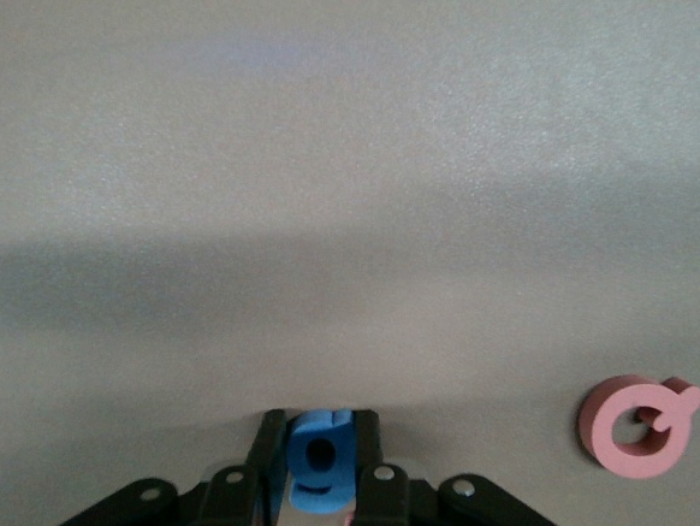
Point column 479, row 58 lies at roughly 14.0cm from the camera.
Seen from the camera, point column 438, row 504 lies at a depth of 11.1cm.
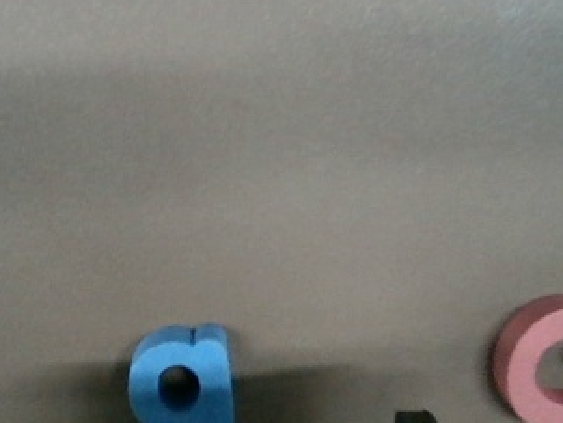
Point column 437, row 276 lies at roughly 17.2cm from the camera.
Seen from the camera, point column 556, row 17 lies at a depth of 16.0cm.
